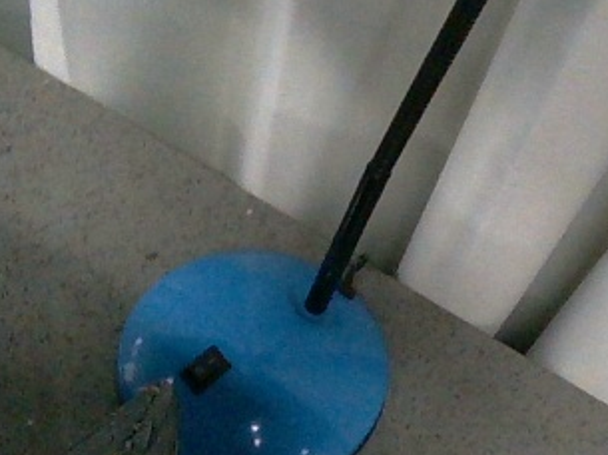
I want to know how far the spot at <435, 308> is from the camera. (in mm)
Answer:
478 millimetres
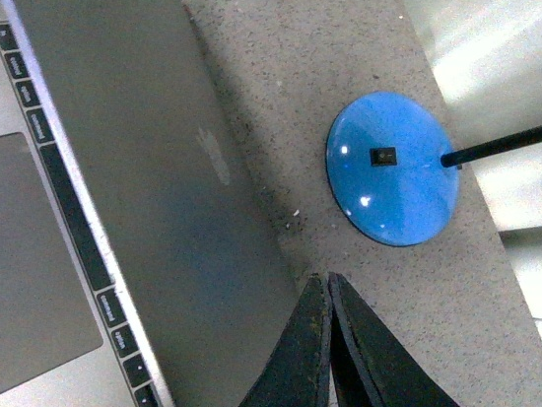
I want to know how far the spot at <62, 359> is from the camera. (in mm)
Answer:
223 millimetres
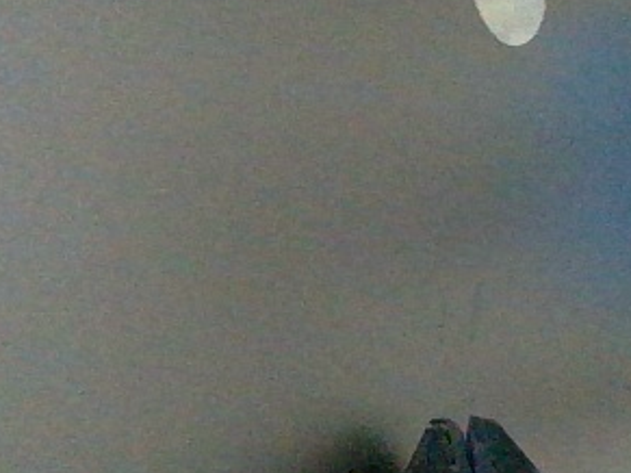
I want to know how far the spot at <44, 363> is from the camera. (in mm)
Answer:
75 millimetres
